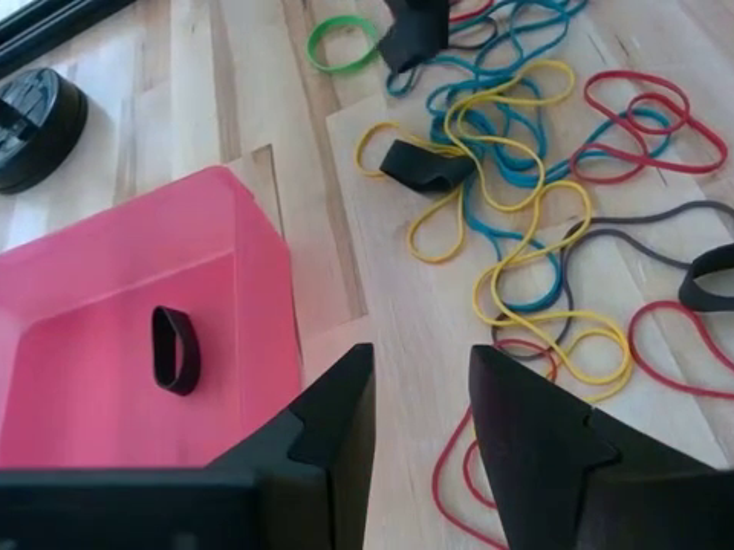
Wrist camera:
The depth of the bright pink translucent bin at <23, 390> is 34.8 centimetres.
Horizontally, the bright pink translucent bin at <23, 390> is offset from the gripper to the left.
In my own camera frame, to point at the bright pink translucent bin at <23, 390> I have to go down.
